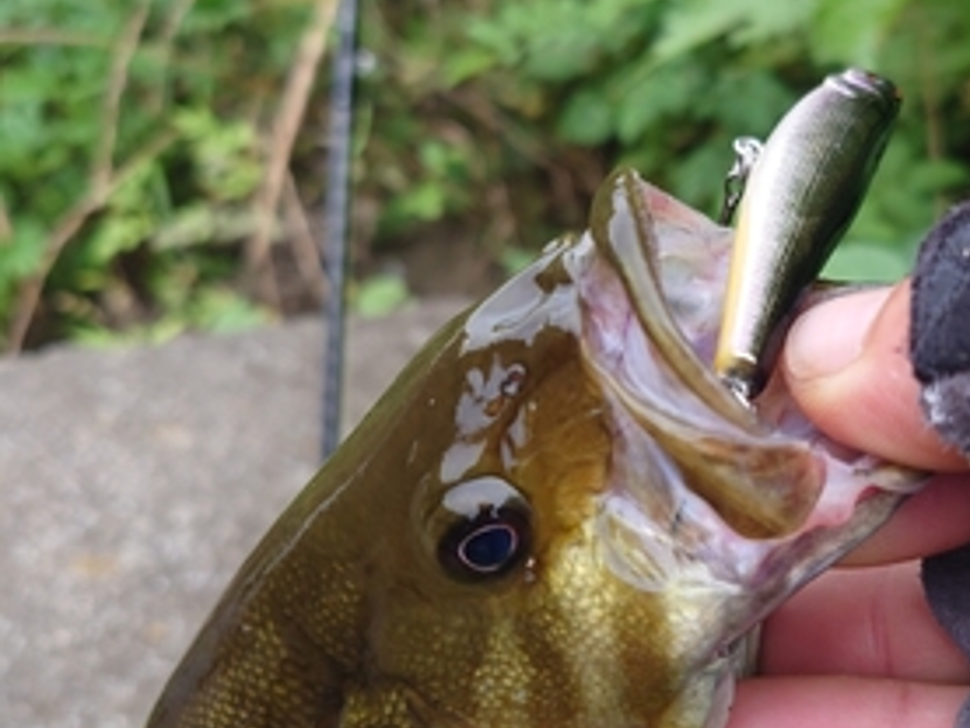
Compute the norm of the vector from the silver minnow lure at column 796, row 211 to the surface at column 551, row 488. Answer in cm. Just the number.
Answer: 4.8
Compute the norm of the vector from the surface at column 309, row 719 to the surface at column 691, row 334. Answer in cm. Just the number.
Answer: 8.1
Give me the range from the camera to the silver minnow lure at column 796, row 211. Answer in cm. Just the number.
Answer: 28.6
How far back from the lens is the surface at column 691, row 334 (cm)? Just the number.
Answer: 29.9
